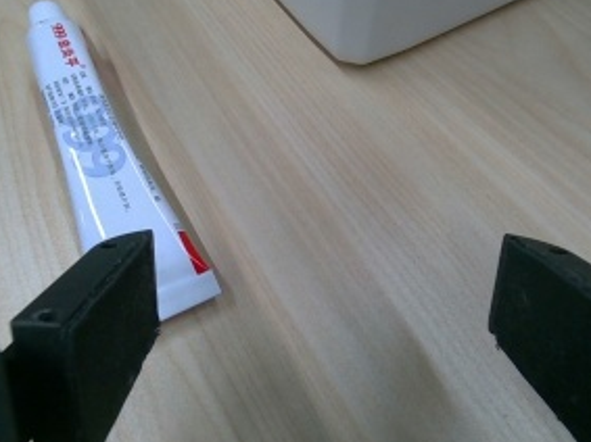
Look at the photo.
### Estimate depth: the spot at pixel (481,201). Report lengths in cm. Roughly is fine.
That's 15 cm.

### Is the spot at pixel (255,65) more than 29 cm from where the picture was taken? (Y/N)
N.

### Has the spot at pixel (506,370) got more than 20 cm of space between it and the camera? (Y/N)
N.

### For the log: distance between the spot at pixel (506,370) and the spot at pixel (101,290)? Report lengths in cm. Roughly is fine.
Straight line: 11 cm.

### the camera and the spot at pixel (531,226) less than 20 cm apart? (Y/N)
Y.

